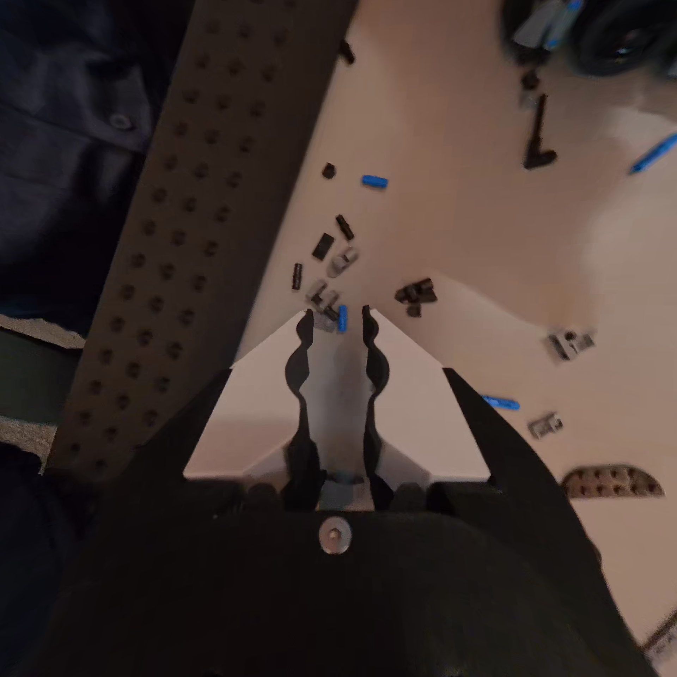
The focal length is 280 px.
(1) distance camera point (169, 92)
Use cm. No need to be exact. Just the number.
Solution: 18
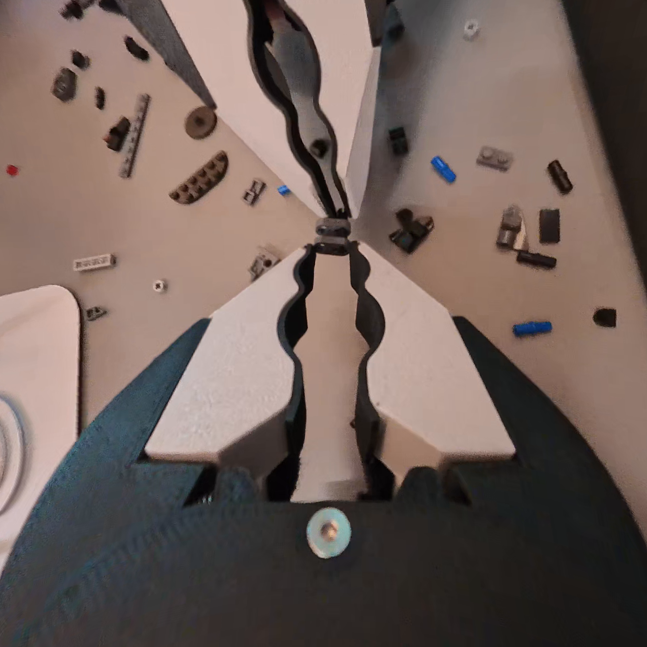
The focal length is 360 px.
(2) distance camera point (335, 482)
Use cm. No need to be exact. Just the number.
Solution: 20
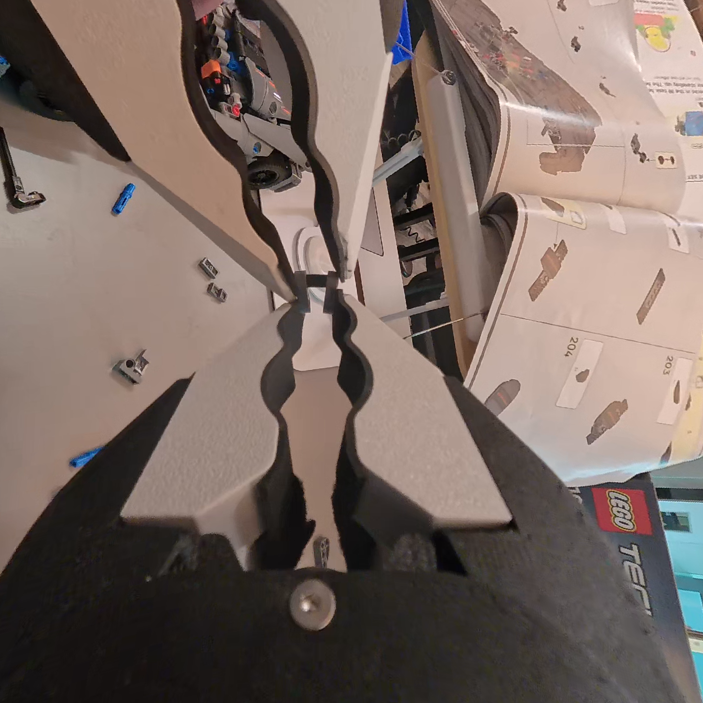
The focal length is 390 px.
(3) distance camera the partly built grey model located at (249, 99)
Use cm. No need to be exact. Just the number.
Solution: 27
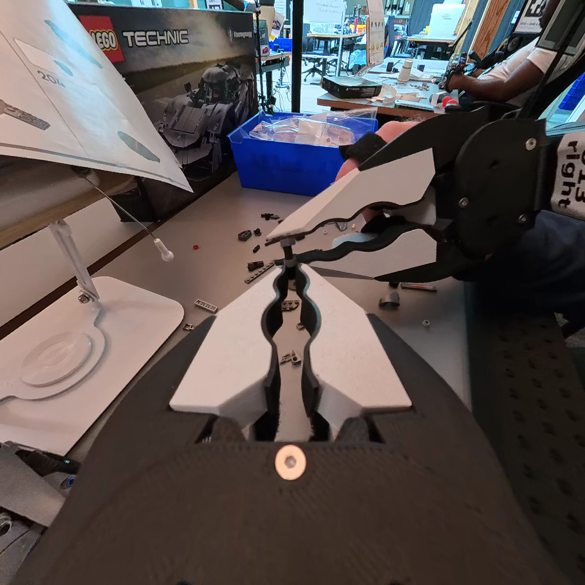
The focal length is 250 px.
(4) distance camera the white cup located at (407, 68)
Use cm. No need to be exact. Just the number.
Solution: 182
